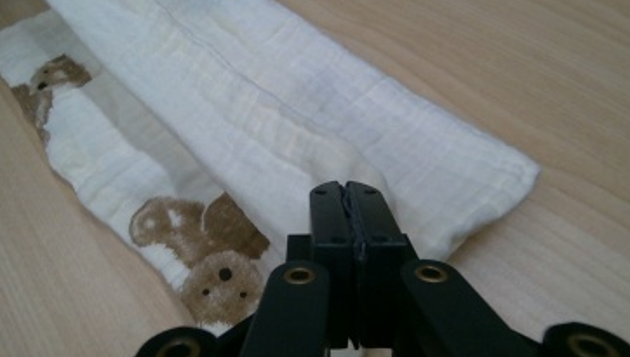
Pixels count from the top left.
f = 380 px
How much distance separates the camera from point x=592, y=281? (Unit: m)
0.136 meters.

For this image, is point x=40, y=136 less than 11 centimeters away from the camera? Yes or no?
No.

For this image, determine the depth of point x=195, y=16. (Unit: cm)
21.8 centimeters.

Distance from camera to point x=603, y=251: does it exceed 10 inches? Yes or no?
No.

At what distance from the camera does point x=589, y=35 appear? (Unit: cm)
19.9 centimeters.

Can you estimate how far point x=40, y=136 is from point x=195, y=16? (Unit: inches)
4.2 inches.

